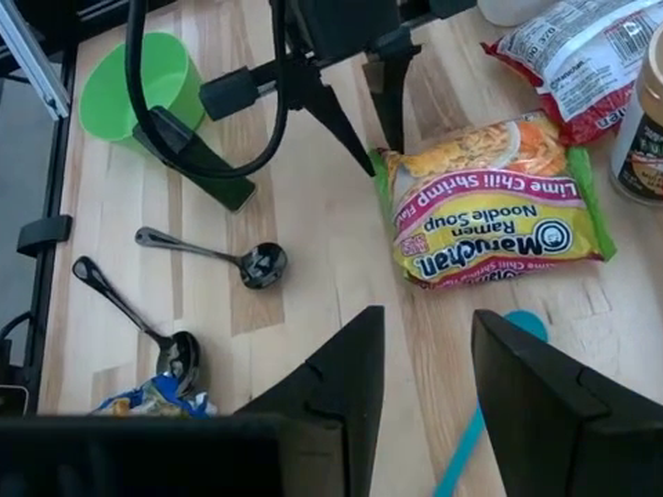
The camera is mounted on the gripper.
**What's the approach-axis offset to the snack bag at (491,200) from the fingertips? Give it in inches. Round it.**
The snack bag at (491,200): 7in.

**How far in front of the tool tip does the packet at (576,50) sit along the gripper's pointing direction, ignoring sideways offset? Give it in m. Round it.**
The packet at (576,50) is 0.23m ahead.

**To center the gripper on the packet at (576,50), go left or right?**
From what I can see, right.

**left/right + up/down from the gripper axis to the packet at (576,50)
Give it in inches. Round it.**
Move the gripper 4in to the right and 3in up.

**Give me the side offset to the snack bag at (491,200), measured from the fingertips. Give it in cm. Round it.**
5cm to the right, approximately.

